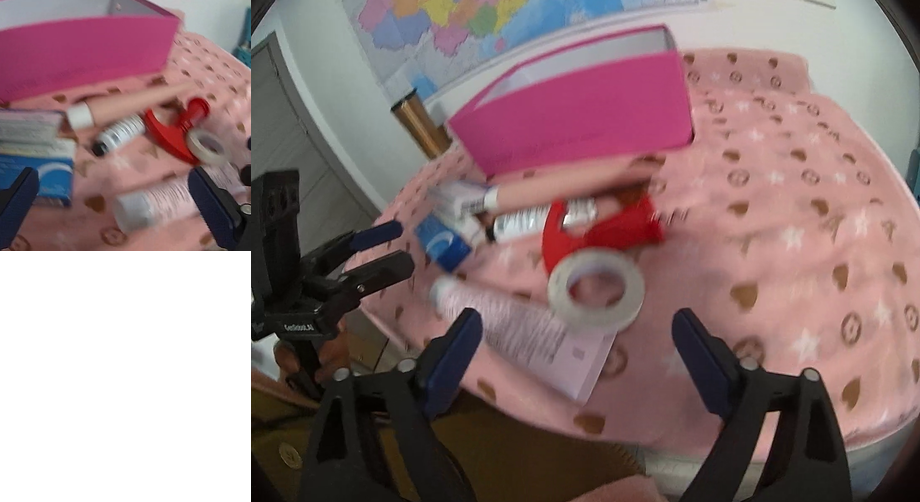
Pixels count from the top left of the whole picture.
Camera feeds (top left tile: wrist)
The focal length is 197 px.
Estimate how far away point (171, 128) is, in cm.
20.6
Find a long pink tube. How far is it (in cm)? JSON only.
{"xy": [129, 103], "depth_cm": 20.5}
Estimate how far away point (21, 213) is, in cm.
8.0
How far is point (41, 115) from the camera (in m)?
0.18
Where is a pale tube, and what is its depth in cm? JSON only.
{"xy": [154, 205], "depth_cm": 12.6}
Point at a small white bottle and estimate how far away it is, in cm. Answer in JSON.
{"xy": [119, 135], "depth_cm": 19.1}
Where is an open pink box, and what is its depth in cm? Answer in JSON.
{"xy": [78, 49], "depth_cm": 23.0}
